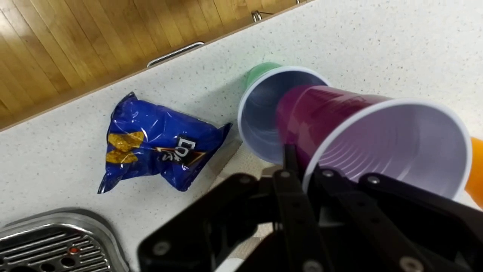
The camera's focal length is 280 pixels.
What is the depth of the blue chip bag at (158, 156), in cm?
32.2
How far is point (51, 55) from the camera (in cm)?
116.0
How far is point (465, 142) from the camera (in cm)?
13.9
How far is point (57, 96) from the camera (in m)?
1.243
